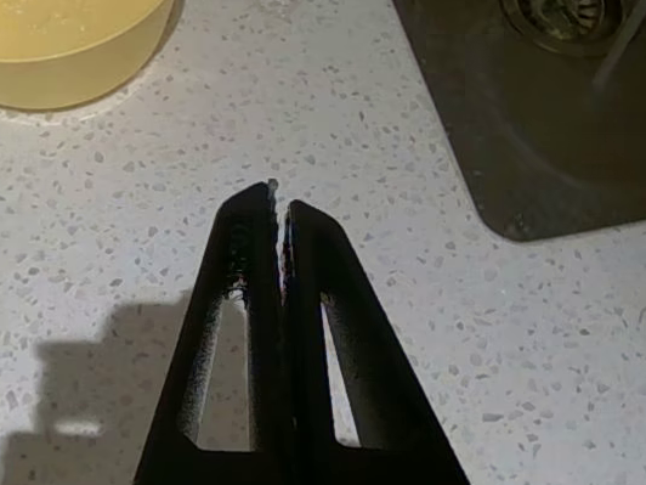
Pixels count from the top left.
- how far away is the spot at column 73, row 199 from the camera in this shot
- The camera is 0.283 m from the spot at column 73, row 199.
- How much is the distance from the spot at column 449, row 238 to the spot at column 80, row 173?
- About 0.138 m.
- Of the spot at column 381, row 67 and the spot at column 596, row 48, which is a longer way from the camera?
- Looks like the spot at column 596, row 48.
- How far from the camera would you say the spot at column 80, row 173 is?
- I'd say 0.289 m.
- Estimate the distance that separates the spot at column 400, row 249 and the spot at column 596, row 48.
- The distance is about 0.436 m.
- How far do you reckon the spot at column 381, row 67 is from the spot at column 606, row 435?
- Close to 0.162 m.
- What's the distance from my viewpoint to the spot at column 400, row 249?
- Close to 0.293 m.
